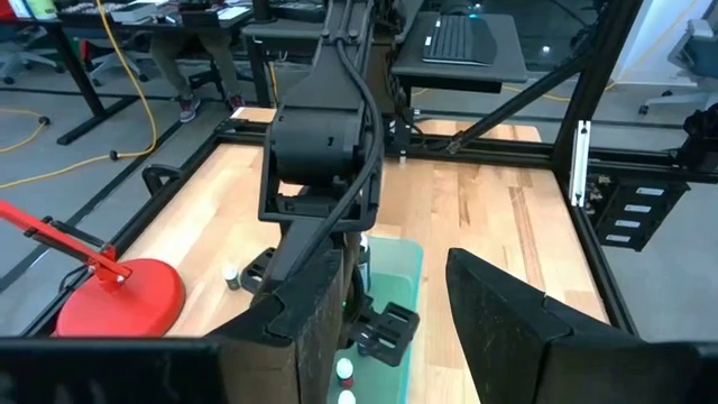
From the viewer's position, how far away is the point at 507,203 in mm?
653

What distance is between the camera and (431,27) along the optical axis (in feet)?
3.885

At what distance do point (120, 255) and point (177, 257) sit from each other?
0.091 metres

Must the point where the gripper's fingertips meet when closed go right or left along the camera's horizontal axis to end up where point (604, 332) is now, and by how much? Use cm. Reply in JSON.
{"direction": "right", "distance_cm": 3.1}

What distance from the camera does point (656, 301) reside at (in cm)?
147.7

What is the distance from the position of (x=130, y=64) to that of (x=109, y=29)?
1808 mm

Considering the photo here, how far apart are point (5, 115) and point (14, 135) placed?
1.537 ft

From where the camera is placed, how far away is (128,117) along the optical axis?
2920 millimetres

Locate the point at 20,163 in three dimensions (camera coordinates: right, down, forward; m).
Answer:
(-2.297, -0.285, 2.417)

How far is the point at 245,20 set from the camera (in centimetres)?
209.2

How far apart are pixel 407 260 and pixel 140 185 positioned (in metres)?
2.195

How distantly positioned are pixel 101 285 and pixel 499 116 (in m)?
0.696

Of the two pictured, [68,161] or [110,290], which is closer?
[110,290]

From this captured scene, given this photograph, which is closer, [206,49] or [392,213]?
[392,213]

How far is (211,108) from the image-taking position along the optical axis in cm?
296.5

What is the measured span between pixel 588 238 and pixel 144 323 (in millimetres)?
656

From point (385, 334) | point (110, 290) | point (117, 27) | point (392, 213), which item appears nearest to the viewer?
point (385, 334)

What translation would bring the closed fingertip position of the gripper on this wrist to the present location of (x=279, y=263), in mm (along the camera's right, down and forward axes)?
(-61, 17, 115)

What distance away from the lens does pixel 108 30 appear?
196.5 cm

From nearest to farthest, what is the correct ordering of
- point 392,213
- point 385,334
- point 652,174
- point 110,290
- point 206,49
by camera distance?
point 385,334
point 110,290
point 392,213
point 652,174
point 206,49

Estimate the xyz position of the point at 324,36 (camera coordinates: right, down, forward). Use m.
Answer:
(-0.032, -0.143, 0.306)

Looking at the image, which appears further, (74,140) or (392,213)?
(74,140)

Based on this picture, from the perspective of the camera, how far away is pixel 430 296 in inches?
19.90

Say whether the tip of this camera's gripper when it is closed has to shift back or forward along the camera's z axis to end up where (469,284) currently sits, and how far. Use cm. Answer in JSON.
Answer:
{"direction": "back", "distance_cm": 2.3}

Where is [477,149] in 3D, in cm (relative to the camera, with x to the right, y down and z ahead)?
(24.0, -11.7, 75.7)

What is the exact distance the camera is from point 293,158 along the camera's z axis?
0.839 ft

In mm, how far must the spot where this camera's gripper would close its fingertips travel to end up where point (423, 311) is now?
403
